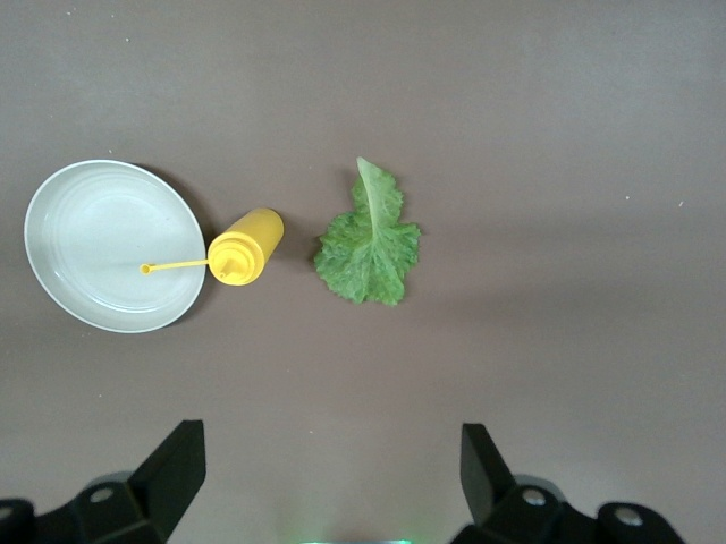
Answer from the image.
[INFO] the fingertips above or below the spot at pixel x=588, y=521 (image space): above
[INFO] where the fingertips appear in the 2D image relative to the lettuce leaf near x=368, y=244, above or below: below
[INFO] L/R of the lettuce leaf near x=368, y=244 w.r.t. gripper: right
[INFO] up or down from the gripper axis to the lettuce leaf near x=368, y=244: up
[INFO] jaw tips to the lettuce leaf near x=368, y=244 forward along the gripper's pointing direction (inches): 13.2
